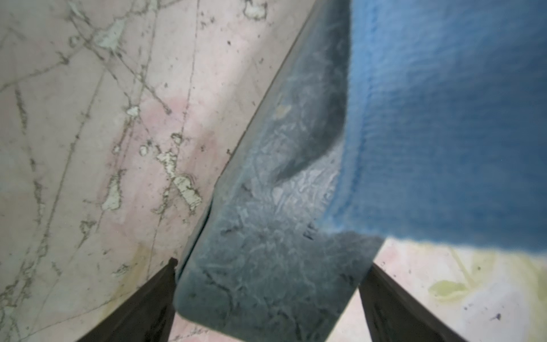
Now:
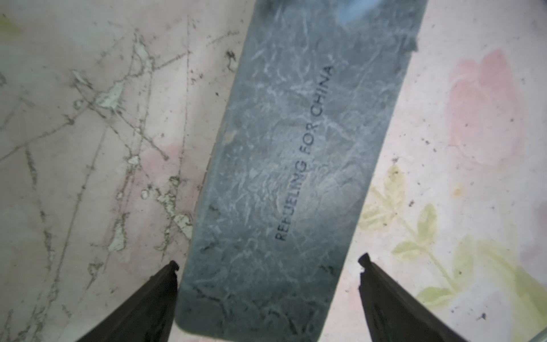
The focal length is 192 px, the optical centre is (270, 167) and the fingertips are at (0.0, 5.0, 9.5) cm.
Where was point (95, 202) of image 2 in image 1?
[89, 154]
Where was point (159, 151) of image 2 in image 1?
[161, 103]
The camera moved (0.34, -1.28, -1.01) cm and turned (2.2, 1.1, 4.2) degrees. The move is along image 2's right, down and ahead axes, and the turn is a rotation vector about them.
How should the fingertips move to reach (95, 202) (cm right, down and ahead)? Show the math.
In image 1: (89, 154)
Lens distortion: small, but non-square pixels can throw off triangulation
Depth by eye ≈ 9.8 cm
Right of the camera = (x − centre x) × depth / focal length = (95 − 270) × 9.8 / 192 = -8.9 cm
Down from the camera = (y − centre y) × depth / focal length = (202 − 167) × 9.8 / 192 = 1.8 cm
From the fingertips = (right, down, depth) − fingertips = (-8.9, 1.8, 9.8) − (0.0, 5.0, 9.5) = (-8.9, -3.2, 0.3) cm
Between the fingers? no
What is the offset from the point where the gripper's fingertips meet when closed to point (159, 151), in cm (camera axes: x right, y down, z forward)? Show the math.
In image 1: (161, 103)
Lens distortion: small
Without the rotation = (161, 103) rotated by (-2.2, -1.1, -4.2) degrees = (153, 119)
Disparity in y = 119 − 151 = -32 px
Pixels from centre = 119 − 167 = -48 px
Depth = (focal length × move down − pixels from centre × move ahead) / disparity = (192 × (-1.28) − (-48) × (-1.01)) / (-32) = (-245.76 − 48.48) / (-32) = -294.24 / (-32) = 9.2 cm
Right of the camera = (x − centre x) × depth / focal length = (159 − 270) × 9.2 / 192 = -5.3 cm
Down from the camera = (y − centre y) × depth / focal length = (151 − 167) × 9.2 / 192 = -0.8 cm
From the fingertips = (right, down, depth) − fingertips = (-5.3, -0.8, 9.2) − (0.0, 5.0, 9.5) = (-5.3, -5.8, -0.3) cm
Between the fingers? no
